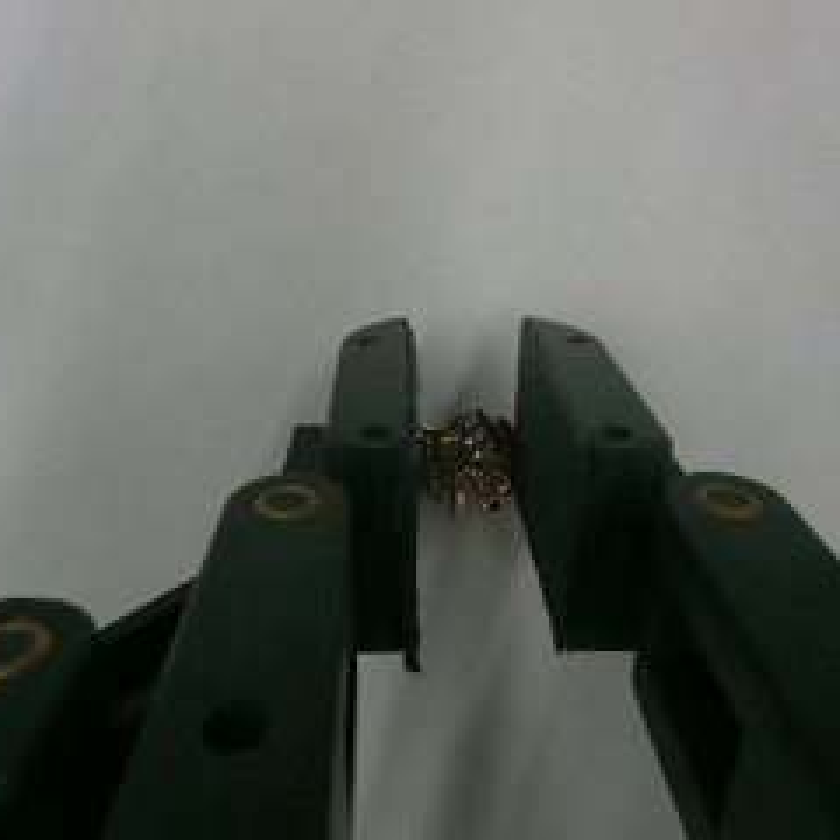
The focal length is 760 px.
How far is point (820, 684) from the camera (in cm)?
4.9
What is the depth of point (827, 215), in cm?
11.3
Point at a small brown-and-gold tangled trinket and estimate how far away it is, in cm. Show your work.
Location: (467, 449)
Endpoints: (463, 415), (470, 495)
Apparent span = sqrt((470 - 463)**2 + (495 - 415)**2) = 80 px
Real span ~ 1.1 cm
Distance from the camera = focal length * real span / apparent span = 760 * 1.1 / 80 = 10.5 cm
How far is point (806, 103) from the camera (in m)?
0.115
